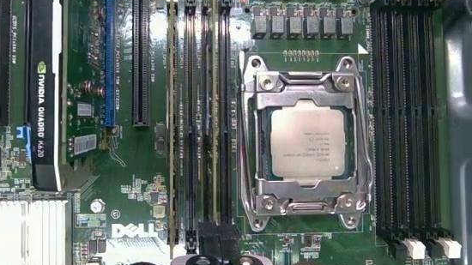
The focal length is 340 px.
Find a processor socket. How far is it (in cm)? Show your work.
Location: (305, 141)
Edge pixels: (237, 142), (365, 138)
Span in pixels = sqrt((365 - 237)^2 + (142 - 138)^2) = 128 px
Physical span: about 7.7 cm
Depth = focal length * physical span / span in pixels = 340 * 7.7 / 128 = 20.5 cm
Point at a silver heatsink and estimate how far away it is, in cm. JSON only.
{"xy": [24, 237], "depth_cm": 18.3}
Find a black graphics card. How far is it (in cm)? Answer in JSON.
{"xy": [42, 69], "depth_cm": 12.9}
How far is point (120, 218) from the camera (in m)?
0.20
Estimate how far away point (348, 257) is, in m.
0.20
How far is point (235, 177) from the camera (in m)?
0.20
